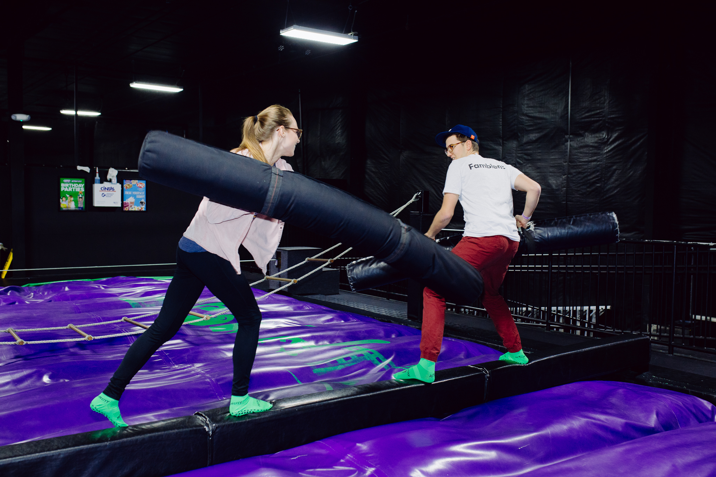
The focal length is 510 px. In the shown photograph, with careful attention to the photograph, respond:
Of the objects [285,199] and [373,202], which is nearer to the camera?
[285,199]

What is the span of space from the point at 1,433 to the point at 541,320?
528 cm

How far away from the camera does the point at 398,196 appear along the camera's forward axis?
11.9m

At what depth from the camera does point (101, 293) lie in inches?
247

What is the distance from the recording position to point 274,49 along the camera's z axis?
40.7 ft

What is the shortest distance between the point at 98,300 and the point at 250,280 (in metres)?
3.57

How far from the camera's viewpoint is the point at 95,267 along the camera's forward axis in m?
9.02

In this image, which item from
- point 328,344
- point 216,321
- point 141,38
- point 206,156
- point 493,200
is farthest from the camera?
point 141,38

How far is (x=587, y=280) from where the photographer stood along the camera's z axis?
8.70 m

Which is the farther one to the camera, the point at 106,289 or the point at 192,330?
the point at 106,289

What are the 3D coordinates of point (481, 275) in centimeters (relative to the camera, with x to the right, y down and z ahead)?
(72, 22, 298)

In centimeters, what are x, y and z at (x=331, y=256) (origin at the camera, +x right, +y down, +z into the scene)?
(-53, 37, 1029)

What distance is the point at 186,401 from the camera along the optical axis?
9.38ft

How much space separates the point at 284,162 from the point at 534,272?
517 centimetres

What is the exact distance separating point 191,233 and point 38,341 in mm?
2291

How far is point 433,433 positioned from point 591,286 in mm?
6292

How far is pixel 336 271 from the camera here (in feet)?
26.4

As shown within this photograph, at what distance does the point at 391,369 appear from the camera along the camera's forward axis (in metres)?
3.57

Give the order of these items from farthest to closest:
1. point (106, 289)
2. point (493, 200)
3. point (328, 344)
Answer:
1. point (106, 289)
2. point (328, 344)
3. point (493, 200)

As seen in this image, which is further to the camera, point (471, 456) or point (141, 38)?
point (141, 38)

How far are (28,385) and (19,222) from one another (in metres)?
7.09

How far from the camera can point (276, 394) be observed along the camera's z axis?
2.87 metres

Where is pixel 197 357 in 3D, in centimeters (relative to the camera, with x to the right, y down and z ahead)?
(-117, 87, 371)
